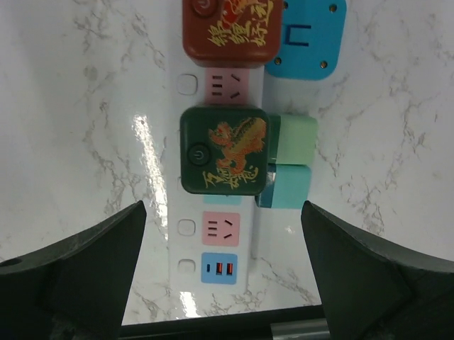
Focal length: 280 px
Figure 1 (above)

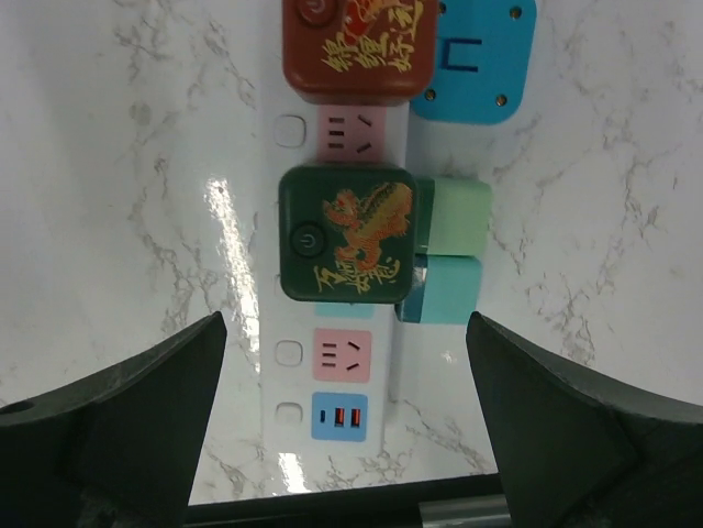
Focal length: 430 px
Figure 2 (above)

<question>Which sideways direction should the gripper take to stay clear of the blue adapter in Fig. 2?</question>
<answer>left</answer>
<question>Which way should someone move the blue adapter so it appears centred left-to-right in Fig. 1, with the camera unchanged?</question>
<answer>left</answer>
